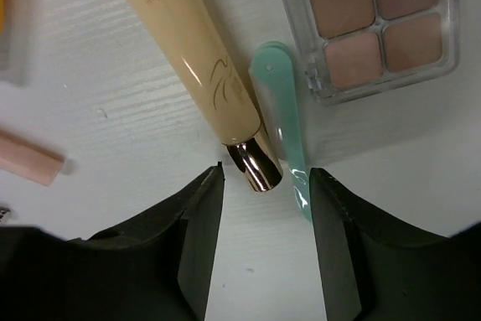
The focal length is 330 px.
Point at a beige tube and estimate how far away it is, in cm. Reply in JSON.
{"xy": [25, 159], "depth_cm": 14.6}
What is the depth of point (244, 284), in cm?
21.5
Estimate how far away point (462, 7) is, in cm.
11.0
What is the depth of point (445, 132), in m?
0.140
